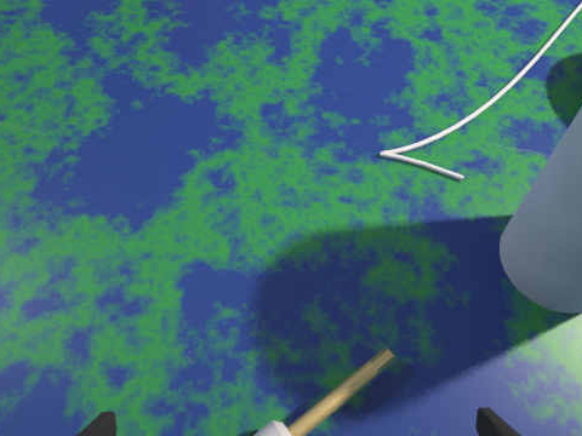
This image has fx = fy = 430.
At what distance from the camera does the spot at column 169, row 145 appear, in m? about 0.254 meters
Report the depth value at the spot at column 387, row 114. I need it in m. about 0.268 meters
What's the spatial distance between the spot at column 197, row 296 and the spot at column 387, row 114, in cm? about 15.8 centimeters
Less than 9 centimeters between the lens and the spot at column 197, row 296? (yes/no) no
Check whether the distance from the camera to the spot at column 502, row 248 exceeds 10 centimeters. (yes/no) yes
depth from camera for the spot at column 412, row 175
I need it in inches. about 9.7 inches
